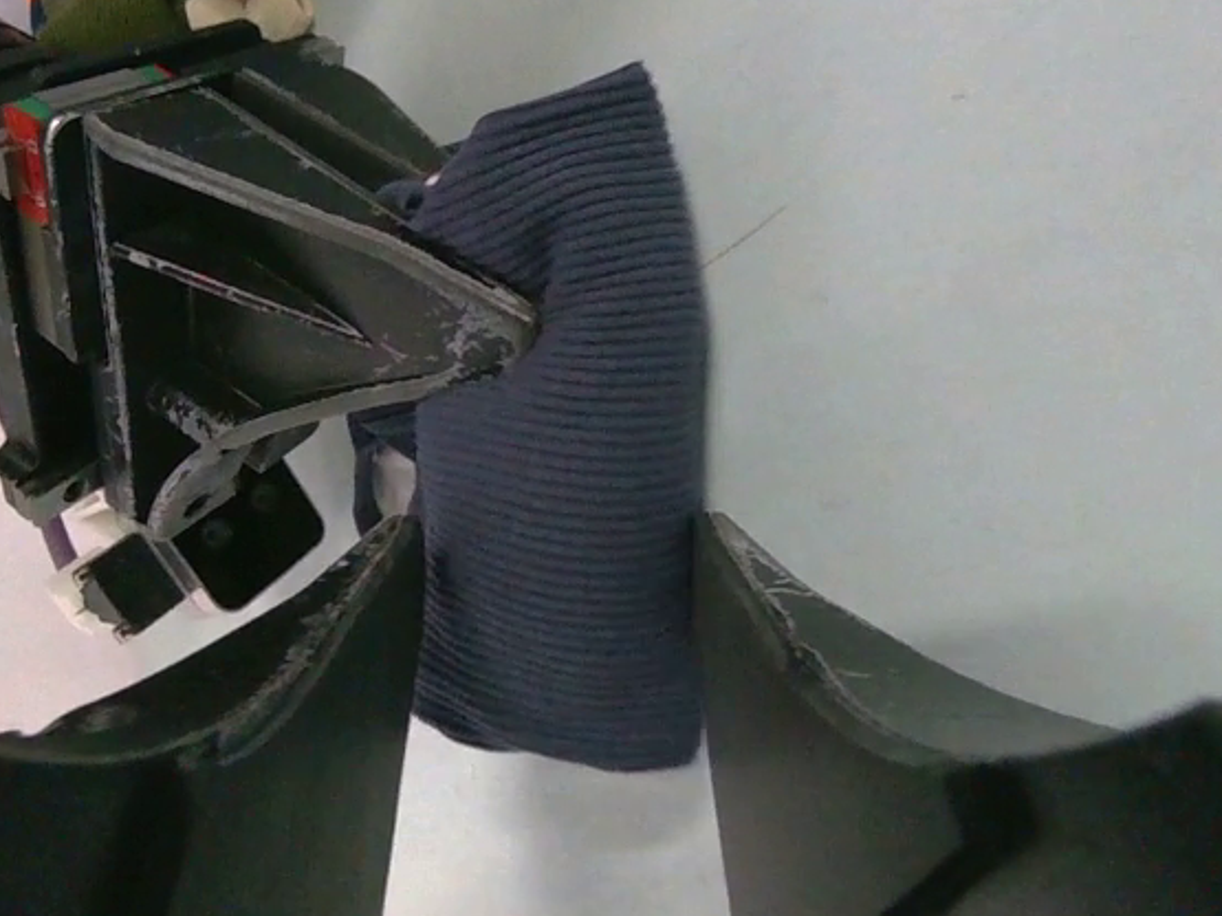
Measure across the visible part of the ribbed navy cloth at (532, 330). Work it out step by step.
Actual span ~ 10.8 cm
Edge pixels: (523, 750), (537, 102)
Span in pixels = sqrt((537 - 523)**2 + (750 - 102)**2) = 648 px
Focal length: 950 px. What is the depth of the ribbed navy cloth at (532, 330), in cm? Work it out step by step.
Distance from the camera = focal length * actual span / span in pixels = 950 * 10.8 / 648 = 15.8 cm
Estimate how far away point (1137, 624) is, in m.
0.10
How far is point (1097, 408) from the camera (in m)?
0.10
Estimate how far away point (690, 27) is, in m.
0.15
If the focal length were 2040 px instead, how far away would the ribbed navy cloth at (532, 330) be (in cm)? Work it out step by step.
Distance from the camera = focal length * actual span / span in pixels = 2040 * 10.8 / 648 = 34.0 cm
